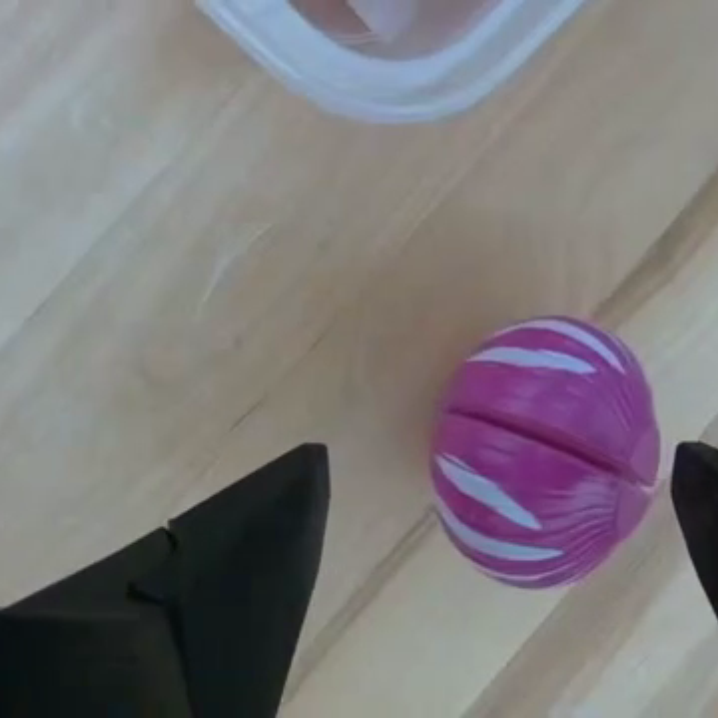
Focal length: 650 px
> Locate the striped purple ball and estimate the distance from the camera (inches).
(x=547, y=449), 4.4 inches
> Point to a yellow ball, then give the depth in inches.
not in this picture
